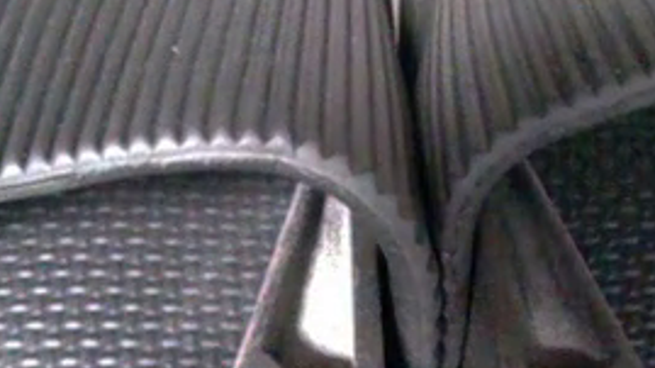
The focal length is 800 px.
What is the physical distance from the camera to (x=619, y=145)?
0.141 metres

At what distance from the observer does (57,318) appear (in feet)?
0.416

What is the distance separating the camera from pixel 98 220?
133 mm

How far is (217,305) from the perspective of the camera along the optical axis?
12.9 centimetres

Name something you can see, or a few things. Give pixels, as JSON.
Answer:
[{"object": "black slippers", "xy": [164, 6]}]

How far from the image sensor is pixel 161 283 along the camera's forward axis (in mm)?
131

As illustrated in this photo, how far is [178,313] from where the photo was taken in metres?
0.129
